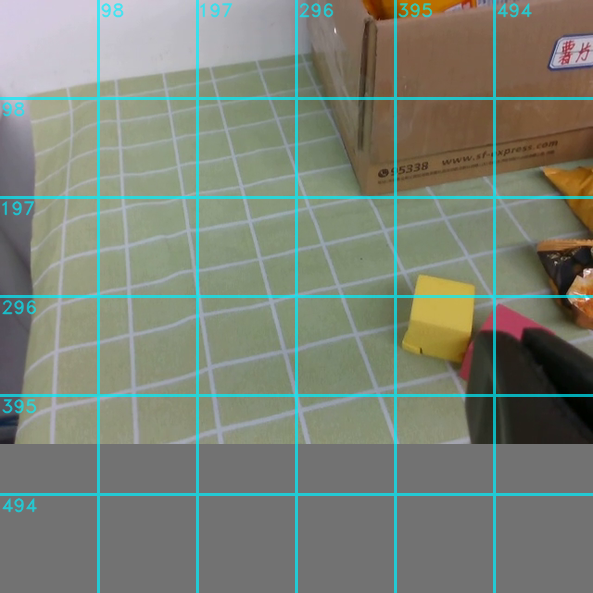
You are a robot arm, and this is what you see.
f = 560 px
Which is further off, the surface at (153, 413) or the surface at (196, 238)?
the surface at (196, 238)
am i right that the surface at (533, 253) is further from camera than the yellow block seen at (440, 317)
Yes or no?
yes
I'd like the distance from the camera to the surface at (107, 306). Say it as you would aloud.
forty-one centimetres
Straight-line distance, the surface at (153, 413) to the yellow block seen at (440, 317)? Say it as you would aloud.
nineteen centimetres
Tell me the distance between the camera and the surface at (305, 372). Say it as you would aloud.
thirty-seven centimetres
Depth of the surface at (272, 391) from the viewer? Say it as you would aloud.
thirty-six centimetres
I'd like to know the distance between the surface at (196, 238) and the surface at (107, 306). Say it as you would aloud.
nine centimetres
